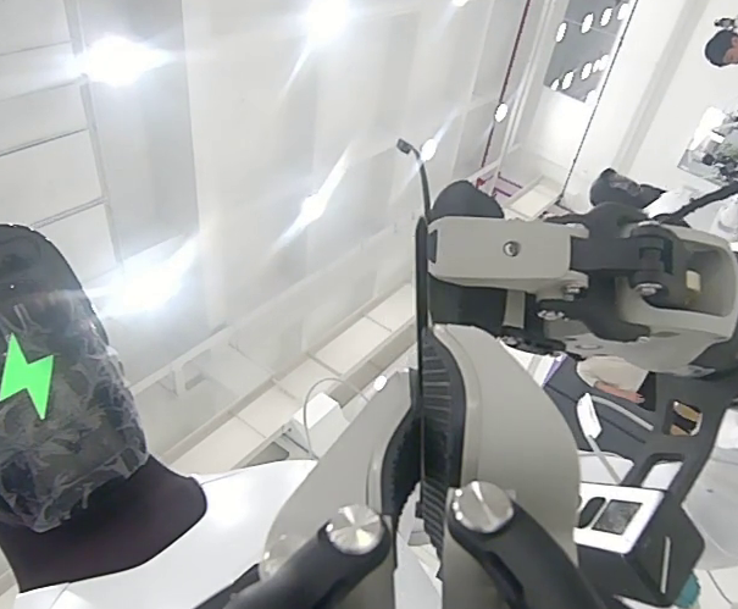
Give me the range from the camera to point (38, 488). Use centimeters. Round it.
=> 41
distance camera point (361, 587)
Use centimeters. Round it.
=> 8
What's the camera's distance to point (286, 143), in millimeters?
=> 4052
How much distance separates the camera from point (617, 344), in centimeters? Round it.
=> 22
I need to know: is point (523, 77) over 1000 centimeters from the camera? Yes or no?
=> no
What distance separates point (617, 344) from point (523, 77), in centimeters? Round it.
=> 623
